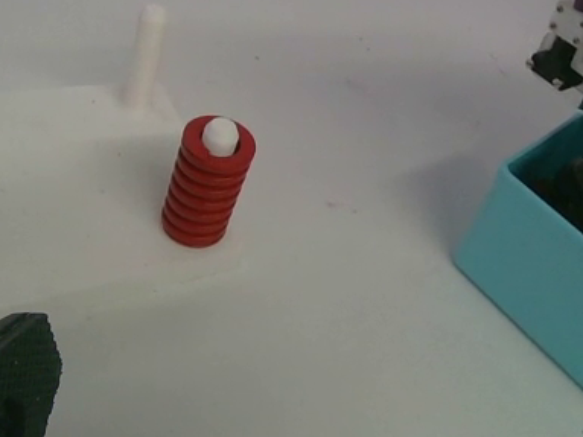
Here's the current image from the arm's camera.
* **the bare peg seen at (149, 54) horizontal side vs hand:** Left.
* **TCP to the bare peg seen at (149, 54) along tool axis:** 20.6 cm.
